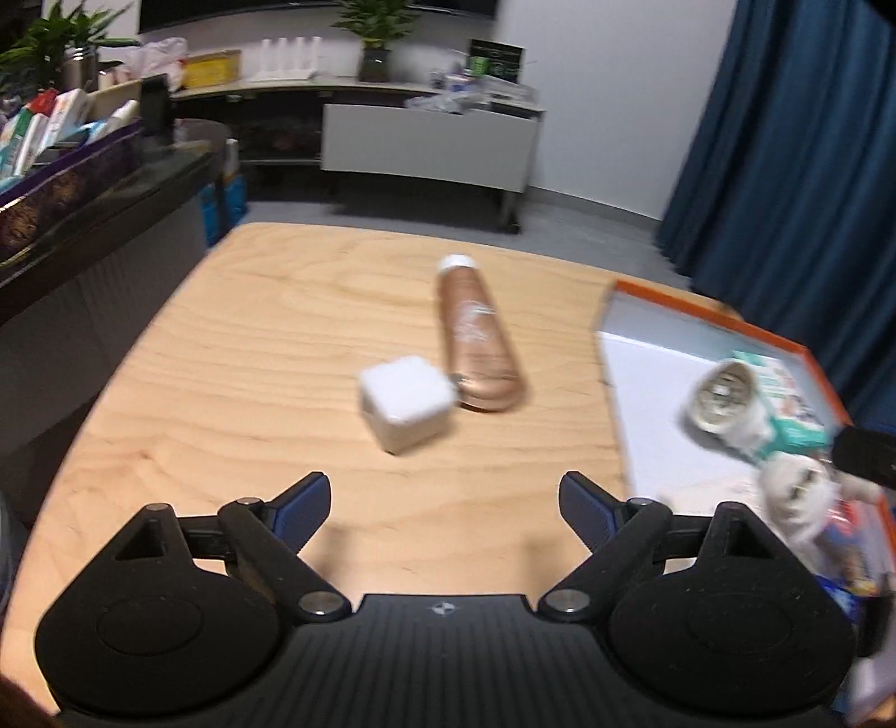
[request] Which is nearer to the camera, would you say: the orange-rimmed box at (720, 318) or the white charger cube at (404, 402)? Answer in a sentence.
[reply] Of the two, the orange-rimmed box at (720, 318) and the white charger cube at (404, 402), the one nearest the camera is the white charger cube.
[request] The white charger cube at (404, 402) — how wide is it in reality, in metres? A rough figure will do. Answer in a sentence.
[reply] A gripper closing on the white charger cube at (404, 402) needs an opening of about 0.05 metres.
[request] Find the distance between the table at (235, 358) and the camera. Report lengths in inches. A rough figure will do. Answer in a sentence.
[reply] The distance between the lens and the table at (235, 358) is 9 inches.
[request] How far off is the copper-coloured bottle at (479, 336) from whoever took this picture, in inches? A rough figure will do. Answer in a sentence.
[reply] Along the camera's viewing axis, the copper-coloured bottle at (479, 336) is 10 inches out.
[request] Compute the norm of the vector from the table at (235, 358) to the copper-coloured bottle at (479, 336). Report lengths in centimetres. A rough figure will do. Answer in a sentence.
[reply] distance from the table at (235, 358) to the copper-coloured bottle at (479, 336) is roughly 15 centimetres
